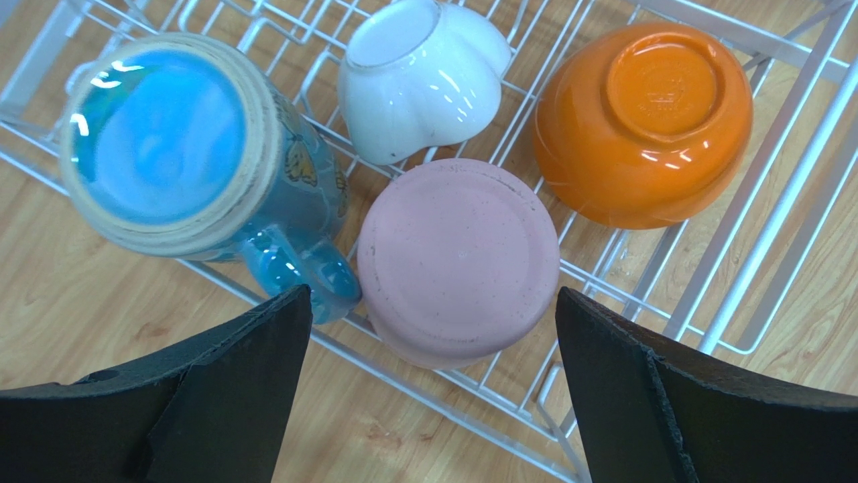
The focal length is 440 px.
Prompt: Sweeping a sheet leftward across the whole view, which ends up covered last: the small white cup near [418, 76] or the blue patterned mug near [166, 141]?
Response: The blue patterned mug.

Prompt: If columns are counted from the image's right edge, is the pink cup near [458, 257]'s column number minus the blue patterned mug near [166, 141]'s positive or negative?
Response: Negative.

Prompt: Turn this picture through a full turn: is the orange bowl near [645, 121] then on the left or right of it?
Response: Right.

